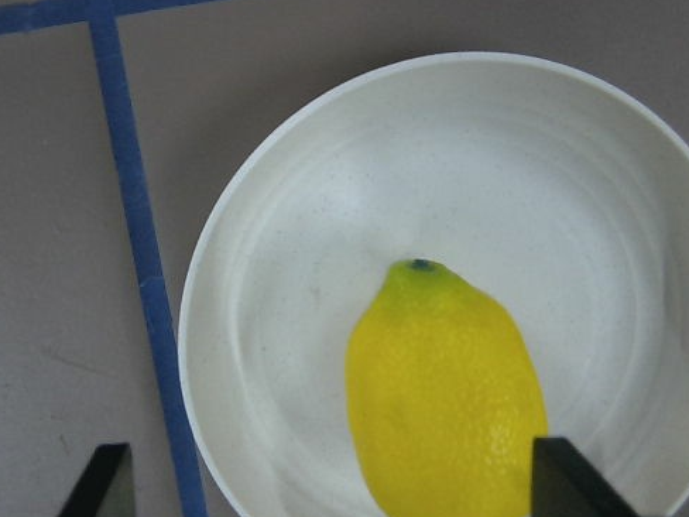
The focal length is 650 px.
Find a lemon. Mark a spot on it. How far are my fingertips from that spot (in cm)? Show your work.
Where the fingertips would meet: at (329, 460), depth ≈ 16.0 cm
Lemon: at (444, 399), depth ≈ 18.7 cm
Forward = object depth − fingertip depth = 18.7 − 16.0 = 2.7 cm
Right of the fingertips ≈ 3.5 cm
Down from the fingertips ≈ -0.7 cm
Total distance = √(forward² + right² + down²) = √(2.7² + 3.5² + (-0.7)²) = 4.5 cm
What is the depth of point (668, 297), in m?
0.24
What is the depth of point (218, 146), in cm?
23.9
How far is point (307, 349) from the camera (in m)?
0.24
